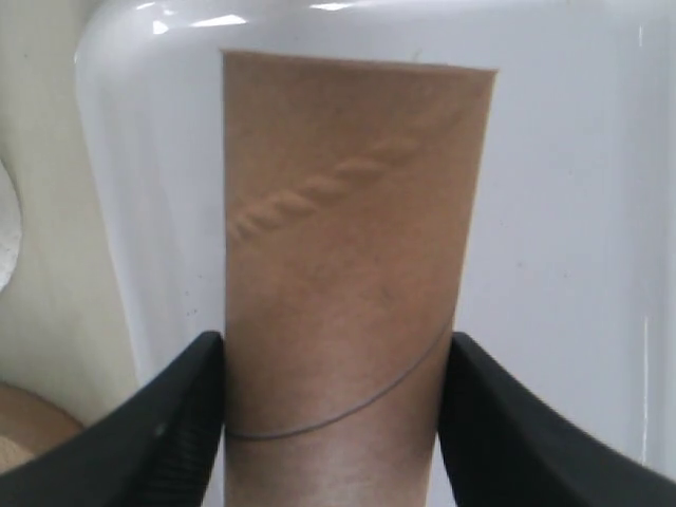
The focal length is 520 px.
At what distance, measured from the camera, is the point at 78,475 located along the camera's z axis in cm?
6.6

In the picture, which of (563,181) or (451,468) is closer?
(451,468)

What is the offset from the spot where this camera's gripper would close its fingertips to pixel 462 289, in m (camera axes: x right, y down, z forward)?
(0.046, -0.011, 0.067)

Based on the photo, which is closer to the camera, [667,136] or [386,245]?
[386,245]

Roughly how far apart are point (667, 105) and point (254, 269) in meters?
0.157

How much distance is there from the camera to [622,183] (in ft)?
0.590

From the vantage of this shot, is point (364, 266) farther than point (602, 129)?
No

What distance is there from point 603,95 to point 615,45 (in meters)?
0.016

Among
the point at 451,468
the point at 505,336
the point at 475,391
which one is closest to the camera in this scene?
the point at 451,468

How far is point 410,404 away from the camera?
97 millimetres

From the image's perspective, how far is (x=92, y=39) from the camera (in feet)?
0.554

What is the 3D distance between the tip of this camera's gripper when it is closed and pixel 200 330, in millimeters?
84

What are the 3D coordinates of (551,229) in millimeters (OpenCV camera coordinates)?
(75, 0, 183)

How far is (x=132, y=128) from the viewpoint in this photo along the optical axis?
0.174m

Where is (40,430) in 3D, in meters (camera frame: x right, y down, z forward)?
(-0.109, 0.073, 0.193)

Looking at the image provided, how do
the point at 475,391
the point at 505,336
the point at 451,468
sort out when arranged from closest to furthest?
1. the point at 451,468
2. the point at 475,391
3. the point at 505,336

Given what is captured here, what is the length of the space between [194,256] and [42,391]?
0.078m

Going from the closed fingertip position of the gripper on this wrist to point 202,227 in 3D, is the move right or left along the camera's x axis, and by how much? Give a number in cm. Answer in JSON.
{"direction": "left", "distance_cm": 4.6}

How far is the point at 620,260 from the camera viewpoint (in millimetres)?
185

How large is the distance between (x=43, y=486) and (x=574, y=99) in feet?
0.582

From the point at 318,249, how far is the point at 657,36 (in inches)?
6.07

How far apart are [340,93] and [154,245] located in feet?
0.415

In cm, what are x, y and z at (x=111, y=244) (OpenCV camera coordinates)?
(-7.8, 0.5, 18.2)

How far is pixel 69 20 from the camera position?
169mm

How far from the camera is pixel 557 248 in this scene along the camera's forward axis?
0.605ft

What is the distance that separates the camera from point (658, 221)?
0.593 ft

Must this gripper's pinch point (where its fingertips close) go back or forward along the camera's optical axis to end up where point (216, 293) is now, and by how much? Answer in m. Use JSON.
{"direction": "forward", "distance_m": 0.066}
